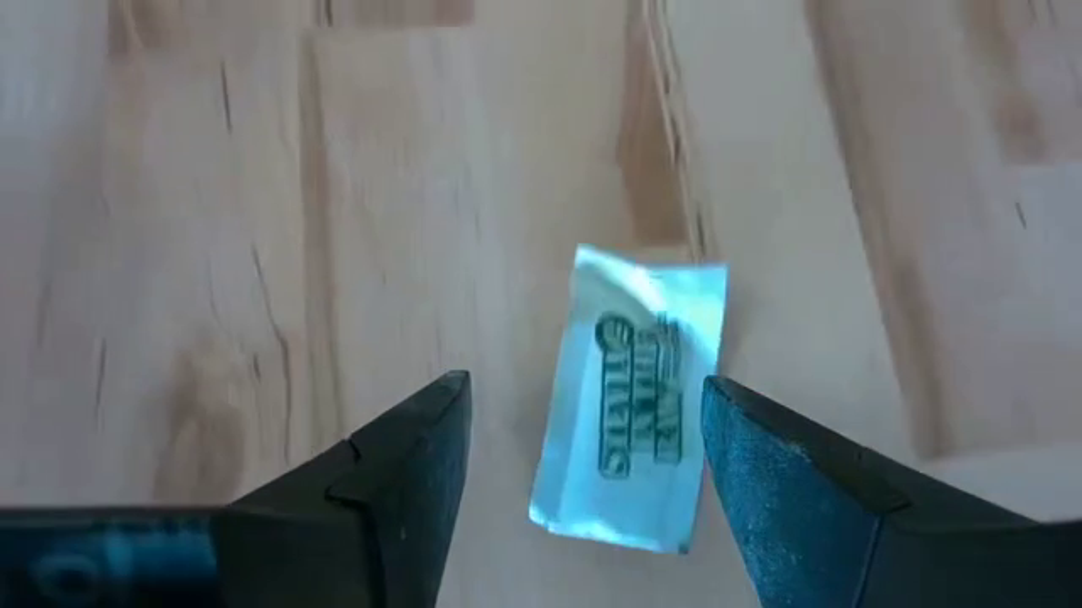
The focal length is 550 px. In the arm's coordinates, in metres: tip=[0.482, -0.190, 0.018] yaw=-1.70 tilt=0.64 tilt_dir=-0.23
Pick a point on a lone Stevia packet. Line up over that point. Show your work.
Lone Stevia packet: at (634, 401)
Going straight down, the gripper lands at: (590, 409)
Error right in the picture ≈ 0.010 m
Error up in the picture ≈ 0.002 m
Picture right, in the arm's axes = (cos(yaw), sin(yaw)) = (cos(-1.70), sin(-1.70)) = (-0.129, -0.992)
Picture up, in the arm's axes = (-sin(yaw), cos(yaw)) = (0.992, -0.129)
Move = error right × picture right + error up × picture up = 0.010 × (-0.129, -0.992) + 0.002 × (0.992, -0.129) = (0.001, -0.010) m
Target = tip + move = (0.482, -0.190) + (0.001, -0.010) = (0.483, -0.200) m
Distance to move = √(0.001² + (-0.010)²) = 0.010 m
Lined up to begin with (within 0.02 m)? 0.010 < 0.02, so yes
